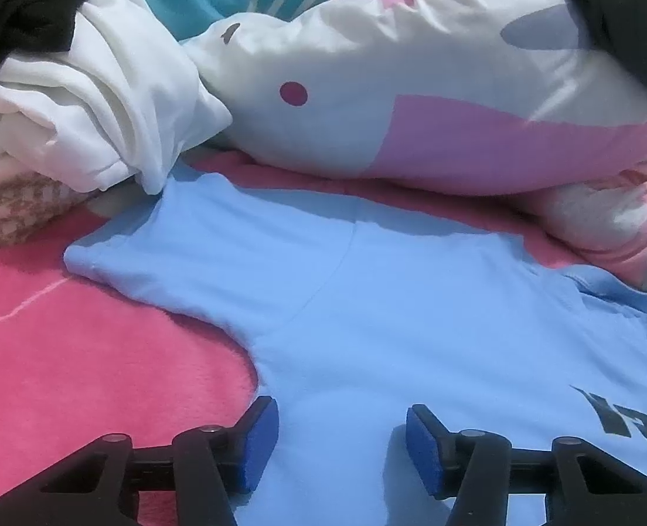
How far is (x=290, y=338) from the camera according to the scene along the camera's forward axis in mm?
183

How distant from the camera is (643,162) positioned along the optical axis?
33.3 centimetres

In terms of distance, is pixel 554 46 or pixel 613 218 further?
pixel 613 218

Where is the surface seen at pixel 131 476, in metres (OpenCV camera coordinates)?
(-0.042, 0.044, 0.080)

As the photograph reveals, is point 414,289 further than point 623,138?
No

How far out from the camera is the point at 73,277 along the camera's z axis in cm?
19.2

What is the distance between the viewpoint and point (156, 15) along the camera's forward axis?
0.343m

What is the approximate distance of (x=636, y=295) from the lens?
299 mm

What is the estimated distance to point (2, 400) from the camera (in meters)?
0.119

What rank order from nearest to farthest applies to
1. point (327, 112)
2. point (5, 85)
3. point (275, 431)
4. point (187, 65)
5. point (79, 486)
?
point (79, 486), point (275, 431), point (5, 85), point (187, 65), point (327, 112)

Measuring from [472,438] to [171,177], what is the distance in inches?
10.36

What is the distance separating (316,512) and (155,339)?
97 mm

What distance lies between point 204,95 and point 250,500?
0.251 meters

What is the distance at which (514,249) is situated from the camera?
12.99 inches

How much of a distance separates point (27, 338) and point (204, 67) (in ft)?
0.797

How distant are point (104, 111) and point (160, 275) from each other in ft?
0.285

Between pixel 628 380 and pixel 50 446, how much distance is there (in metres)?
0.277

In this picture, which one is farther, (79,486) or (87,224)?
(87,224)

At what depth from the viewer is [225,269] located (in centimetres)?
22.2

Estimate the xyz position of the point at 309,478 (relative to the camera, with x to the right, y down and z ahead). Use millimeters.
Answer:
(-5, 66, 124)

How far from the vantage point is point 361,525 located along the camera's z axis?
4.40 inches

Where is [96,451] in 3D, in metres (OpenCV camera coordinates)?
(-0.052, 0.041, 0.083)

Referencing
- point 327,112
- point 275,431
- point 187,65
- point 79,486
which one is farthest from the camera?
point 327,112
